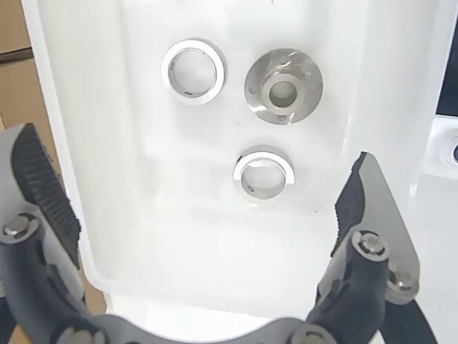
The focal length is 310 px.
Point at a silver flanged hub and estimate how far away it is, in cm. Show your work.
Pixel: (284, 84)
Endpoints: (248, 104), (318, 69)
Apparent size = √((318 - 248)² + (104 - 69)²) = 78 px
True size ≈ 5.5 cm
Depth = focal length × true size / apparent size = 310 × 5.5 / 78 = 21.9 cm
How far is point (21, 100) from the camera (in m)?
0.245
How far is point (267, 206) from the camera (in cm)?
28.0
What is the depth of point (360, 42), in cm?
21.2
